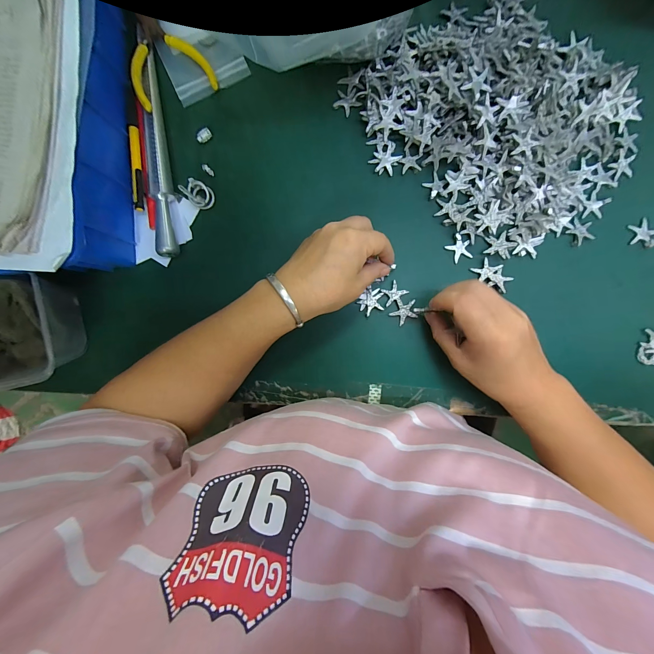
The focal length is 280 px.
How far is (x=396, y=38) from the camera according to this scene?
11.05 inches

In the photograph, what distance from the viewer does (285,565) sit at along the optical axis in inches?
4.75

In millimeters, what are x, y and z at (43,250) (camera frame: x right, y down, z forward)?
(-215, -58, 212)

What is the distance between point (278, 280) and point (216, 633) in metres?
0.194

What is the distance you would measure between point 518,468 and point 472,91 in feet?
1.074

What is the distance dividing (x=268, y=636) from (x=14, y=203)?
311mm

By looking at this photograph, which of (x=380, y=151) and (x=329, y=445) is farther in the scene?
(x=380, y=151)

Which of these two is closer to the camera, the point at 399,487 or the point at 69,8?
the point at 399,487

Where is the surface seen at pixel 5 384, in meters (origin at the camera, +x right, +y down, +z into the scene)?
(-0.307, 0.055, 0.267)

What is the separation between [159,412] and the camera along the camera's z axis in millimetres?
214

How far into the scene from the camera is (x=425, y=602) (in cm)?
12.2

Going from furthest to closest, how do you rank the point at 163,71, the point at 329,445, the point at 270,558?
the point at 163,71
the point at 329,445
the point at 270,558

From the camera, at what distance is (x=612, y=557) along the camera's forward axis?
145 millimetres

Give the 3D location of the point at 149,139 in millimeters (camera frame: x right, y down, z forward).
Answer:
(-177, -188, 280)

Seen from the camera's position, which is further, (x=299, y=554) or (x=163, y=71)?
(x=163, y=71)

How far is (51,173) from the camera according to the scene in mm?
211

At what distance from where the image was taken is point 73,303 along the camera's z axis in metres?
0.302

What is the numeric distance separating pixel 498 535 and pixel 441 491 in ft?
0.113

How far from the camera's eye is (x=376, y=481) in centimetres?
17.7

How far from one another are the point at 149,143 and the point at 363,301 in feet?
0.877

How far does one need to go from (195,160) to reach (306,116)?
0.414 ft

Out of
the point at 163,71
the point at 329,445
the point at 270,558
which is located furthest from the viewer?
the point at 163,71

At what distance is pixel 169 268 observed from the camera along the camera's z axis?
308mm
